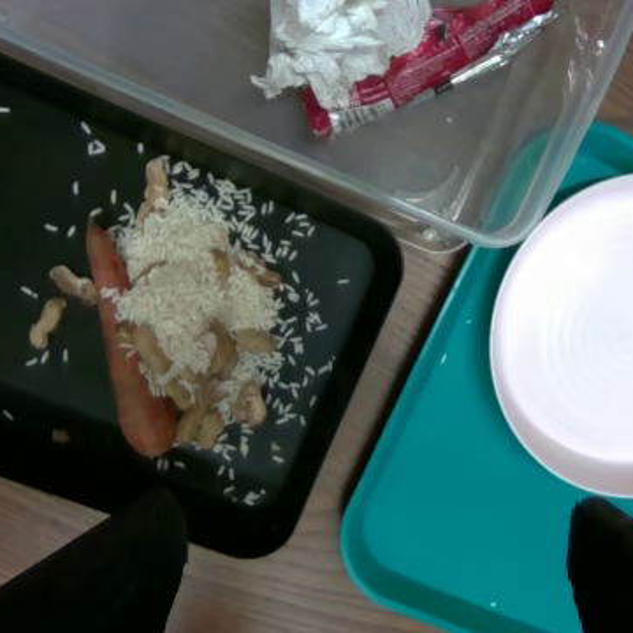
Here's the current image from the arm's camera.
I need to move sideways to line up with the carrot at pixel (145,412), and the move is one hundred twenty millimetres left.
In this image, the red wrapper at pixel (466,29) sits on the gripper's right.
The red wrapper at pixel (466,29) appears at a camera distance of two hundred eighty-nine millimetres.
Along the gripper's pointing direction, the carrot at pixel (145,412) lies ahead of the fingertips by one hundred seventy millimetres.
